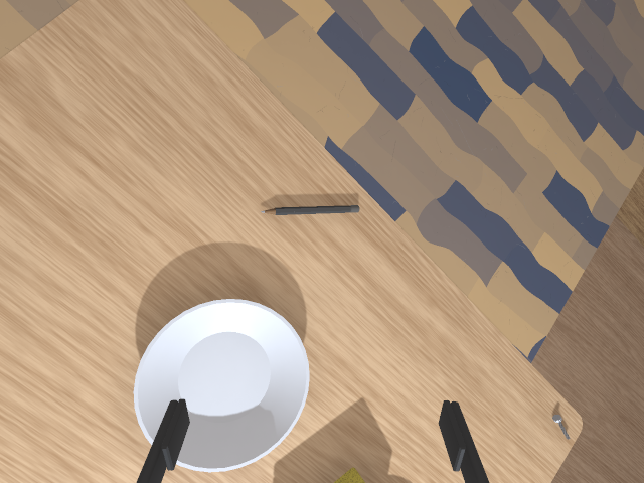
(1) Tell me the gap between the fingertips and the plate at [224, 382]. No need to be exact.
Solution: 0.24 m
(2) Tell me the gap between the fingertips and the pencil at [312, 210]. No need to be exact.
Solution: 0.25 m
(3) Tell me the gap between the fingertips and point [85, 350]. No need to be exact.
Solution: 0.27 m
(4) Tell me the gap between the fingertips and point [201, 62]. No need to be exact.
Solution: 0.33 m
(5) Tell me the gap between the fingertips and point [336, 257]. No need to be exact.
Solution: 0.26 m
